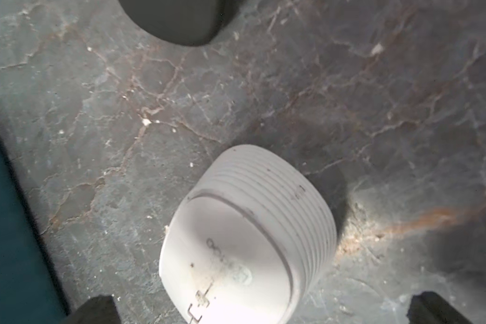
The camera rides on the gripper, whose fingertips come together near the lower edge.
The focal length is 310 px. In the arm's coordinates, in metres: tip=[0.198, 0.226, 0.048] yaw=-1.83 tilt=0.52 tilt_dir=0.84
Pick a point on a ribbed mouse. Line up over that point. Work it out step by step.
Ribbed mouse: at (247, 259)
Going straight down, the gripper lands at: (282, 295)
Error right in the picture ≈ -0.011 m
Error up in the picture ≈ 0.011 m
Picture right, in the arm's axes = (cos(yaw), sin(yaw)) = (cos(-1.83), sin(-1.83)) = (-0.256, -0.967)
Picture up, in the arm's axes = (-sin(yaw), cos(yaw)) = (0.967, -0.256)
Move = error right × picture right + error up × picture up = -0.011 × (-0.256, -0.967) + 0.011 × (0.967, -0.256) = (0.013, 0.008) m
New position = tip + move = (0.198, 0.226) + (0.013, 0.008) = (0.211, 0.234) m
Length of the move = √(0.013² + 0.008²) = 0.015 m
Already lined up (within 0.02 m)? 0.015 < 0.02, so yes
